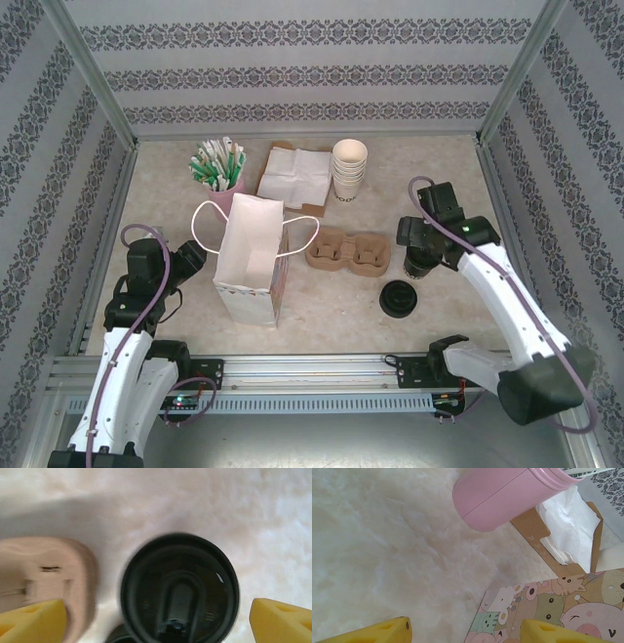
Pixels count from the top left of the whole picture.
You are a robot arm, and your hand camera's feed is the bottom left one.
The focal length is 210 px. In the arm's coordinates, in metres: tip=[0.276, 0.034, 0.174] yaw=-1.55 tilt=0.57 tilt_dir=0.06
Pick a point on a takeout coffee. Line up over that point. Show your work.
Takeout coffee: at (179, 595)
Spot straight below the gripper: (159, 589)
Gap right in the image ~ 0.014 m
Gap up in the image ~ -0.003 m
Image right, in the arm's axes = (cos(yaw), sin(yaw)) = (cos(-1.55), sin(-1.55)) = (0.021, -1.000)
Image up, in the arm's axes = (-sin(yaw), cos(yaw)) = (1.000, 0.021)
Move = gap right * image right + gap up * image up = 0.014 * (0.021, -1.000) + (-0.003) * (1.000, 0.021) = (-0.003, -0.014) m
Target = tip + move = (0.276, 0.034) + (-0.003, -0.014) = (0.273, 0.020) m
Distance to move = sqrt((-0.003)**2 + (-0.014)**2) = 0.014 m
Already lined up (within 0.02 m)? 0.014 < 0.02, so yes
